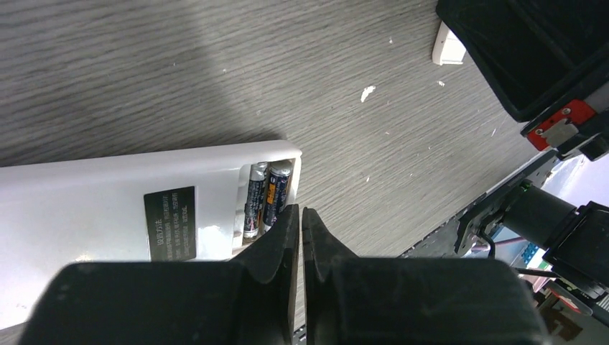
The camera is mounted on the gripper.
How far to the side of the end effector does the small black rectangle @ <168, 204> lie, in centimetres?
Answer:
4.5 centimetres to the left to line up with the small black rectangle @ <168, 204>.
